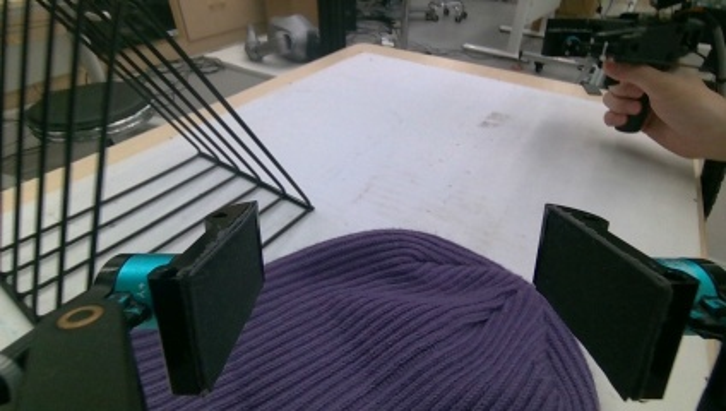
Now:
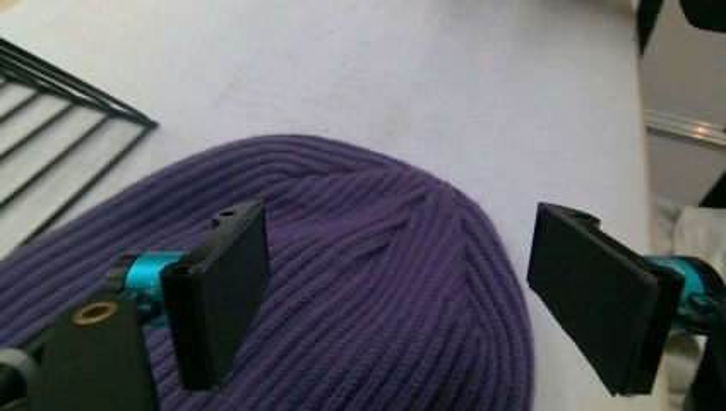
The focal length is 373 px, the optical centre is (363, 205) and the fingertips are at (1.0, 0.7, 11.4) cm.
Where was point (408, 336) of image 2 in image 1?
[505, 382]
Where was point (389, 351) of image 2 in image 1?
[491, 389]
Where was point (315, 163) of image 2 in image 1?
[434, 254]
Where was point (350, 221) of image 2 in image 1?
[459, 299]
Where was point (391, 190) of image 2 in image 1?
[490, 283]
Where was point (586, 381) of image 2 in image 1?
out of view
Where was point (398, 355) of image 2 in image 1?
[497, 393]
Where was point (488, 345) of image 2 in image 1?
[565, 403]
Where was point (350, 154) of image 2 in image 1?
[460, 252]
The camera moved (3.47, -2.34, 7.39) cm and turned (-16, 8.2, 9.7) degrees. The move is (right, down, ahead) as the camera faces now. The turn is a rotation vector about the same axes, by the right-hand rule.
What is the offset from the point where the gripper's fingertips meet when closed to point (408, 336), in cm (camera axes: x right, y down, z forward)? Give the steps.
Match in image 1: (505, 382)
Lens distortion: small
With the camera's turn undone = (505, 382) rotated by (16, -8.2, -9.7) degrees = (454, 244)
Shift in y = 244 - 336 = -92 px
Pixels from centre = 244 - 205 = 39 px
Depth = (focal length * move down - pixels from centre * move ahead) / shift = (373 * (-2.34) - 39 * 7.39) / (-92) = (-872.82 - 288.21) / (-92) = -1161.03 / (-92) = 12.6 cm
Right of the camera = (x - centre x) * depth / focal length = (408 - 363) * 12.6 / 373 = 1.5 cm
Down from the camera = (y - centre y) * depth / focal length = (336 - 205) * 12.6 / 373 = 4.4 cm
Offset = (right, down, depth) - fingertips = (1.5, 4.4, 12.6) - (1.0, 0.7, 11.4) = (0.5, 3.7, 1.2) cm
Between the fingers? no
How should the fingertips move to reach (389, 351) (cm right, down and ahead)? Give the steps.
Match in image 1: (491, 389)
Lens distortion: small
With the camera's turn undone = (491, 389) rotated by (16, -8.2, -9.7) degrees = (443, 252)
Shift in y = 252 - 351 = -99 px
Pixels from centre = 252 - 205 = 47 px
Depth = (focal length * move down - pixels from centre * move ahead) / shift = (373 * (-2.34) - 47 * 7.39) / (-99) = (-872.82 - 347.33) / (-99) = -1220.15 / (-99) = 12.3 cm
Right of the camera = (x - centre x) * depth / focal length = (389 - 363) * 12.3 / 373 = 0.9 cm
Down from the camera = (y - centre y) * depth / focal length = (351 - 205) * 12.3 / 373 = 4.8 cm
Offset = (right, down, depth) - fingertips = (0.9, 4.8, 12.3) - (1.0, 0.7, 11.4) = (-0.1, 4.1, 0.9) cm
Between the fingers? no
